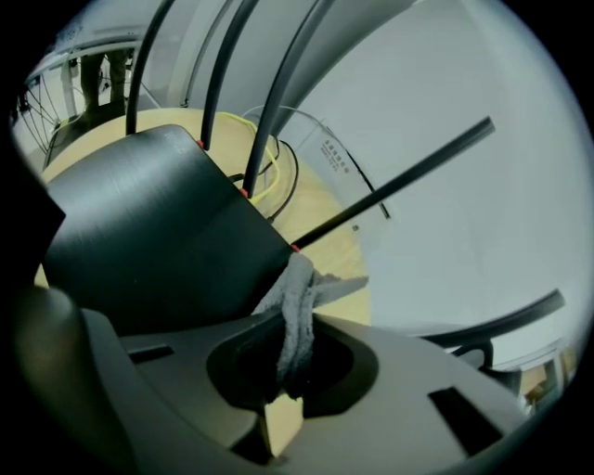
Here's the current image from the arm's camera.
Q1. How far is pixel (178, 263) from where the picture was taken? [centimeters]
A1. 7.6 centimeters

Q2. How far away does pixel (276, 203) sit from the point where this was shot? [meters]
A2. 0.212 meters

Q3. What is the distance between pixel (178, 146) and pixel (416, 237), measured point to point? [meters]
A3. 0.485 meters

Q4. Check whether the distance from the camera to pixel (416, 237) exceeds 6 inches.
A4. yes

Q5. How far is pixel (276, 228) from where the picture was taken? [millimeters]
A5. 194 millimeters

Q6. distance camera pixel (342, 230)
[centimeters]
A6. 30.7 centimeters

